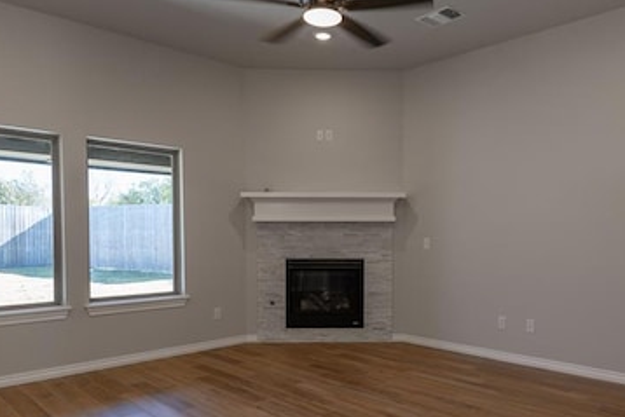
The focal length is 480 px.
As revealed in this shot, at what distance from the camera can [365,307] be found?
208 inches

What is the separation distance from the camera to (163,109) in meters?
4.99

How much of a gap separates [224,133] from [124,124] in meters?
1.01

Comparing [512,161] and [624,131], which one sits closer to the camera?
[624,131]

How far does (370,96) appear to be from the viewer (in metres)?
5.46

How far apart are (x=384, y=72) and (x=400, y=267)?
2187 millimetres

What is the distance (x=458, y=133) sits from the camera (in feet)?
16.0

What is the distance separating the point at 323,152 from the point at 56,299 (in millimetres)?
2927

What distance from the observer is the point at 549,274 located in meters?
4.06

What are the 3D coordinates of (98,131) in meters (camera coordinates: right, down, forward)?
(-1.86, -0.66, 4.62)

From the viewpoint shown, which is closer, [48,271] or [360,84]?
[48,271]

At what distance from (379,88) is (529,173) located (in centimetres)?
198

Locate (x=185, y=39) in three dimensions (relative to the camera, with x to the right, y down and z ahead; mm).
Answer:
(-1134, -1549, 4808)

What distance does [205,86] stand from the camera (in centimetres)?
528

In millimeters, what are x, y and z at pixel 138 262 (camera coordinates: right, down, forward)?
(-1666, 554, 4954)

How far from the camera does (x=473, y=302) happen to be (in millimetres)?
4617

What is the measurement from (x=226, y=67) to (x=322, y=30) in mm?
1488

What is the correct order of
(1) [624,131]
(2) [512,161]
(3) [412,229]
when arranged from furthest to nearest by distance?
(3) [412,229] → (2) [512,161] → (1) [624,131]

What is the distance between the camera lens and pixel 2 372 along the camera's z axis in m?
4.00

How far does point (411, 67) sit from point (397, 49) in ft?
1.81

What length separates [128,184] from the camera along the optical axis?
4.93m

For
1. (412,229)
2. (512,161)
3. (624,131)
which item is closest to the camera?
(624,131)

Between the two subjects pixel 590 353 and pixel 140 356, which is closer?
pixel 590 353
